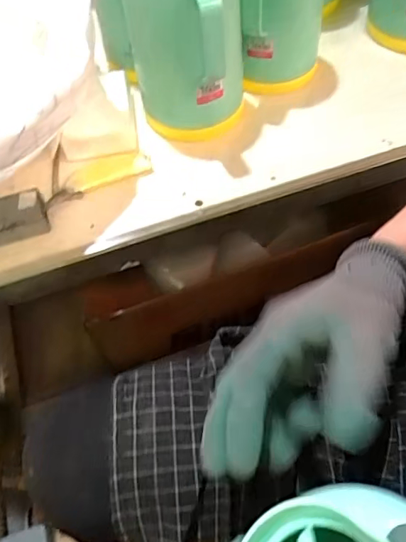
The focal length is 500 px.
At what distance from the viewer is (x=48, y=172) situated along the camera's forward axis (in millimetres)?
623

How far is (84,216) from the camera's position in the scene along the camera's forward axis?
1.916 feet

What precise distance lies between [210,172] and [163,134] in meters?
0.09

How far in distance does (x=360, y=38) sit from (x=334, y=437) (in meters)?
0.68

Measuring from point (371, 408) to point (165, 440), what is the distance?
0.17 metres

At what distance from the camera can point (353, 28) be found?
2.450ft

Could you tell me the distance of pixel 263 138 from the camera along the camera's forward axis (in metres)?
0.63

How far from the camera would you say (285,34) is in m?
0.62

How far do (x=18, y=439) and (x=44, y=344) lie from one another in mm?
222

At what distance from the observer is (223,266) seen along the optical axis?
3.482ft

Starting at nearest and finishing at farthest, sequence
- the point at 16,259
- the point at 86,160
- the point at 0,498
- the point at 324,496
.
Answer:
1. the point at 324,496
2. the point at 16,259
3. the point at 86,160
4. the point at 0,498

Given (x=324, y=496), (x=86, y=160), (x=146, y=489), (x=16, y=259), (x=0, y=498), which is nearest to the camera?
(x=324, y=496)

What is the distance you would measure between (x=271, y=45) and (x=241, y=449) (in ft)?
1.68

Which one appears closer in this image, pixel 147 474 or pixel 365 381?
pixel 365 381

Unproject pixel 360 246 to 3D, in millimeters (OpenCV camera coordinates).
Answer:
(115, -18, 361)

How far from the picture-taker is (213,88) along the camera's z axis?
0.57 metres

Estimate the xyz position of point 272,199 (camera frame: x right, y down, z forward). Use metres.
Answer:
(0.085, -0.088, 0.604)

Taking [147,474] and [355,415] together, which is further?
[147,474]

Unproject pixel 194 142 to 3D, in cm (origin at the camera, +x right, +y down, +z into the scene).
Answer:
(-1.1, -16.6, 63.4)

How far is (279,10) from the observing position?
57.4 centimetres

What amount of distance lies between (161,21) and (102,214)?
0.958 ft

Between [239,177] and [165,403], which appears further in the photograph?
[239,177]

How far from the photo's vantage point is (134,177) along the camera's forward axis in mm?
605
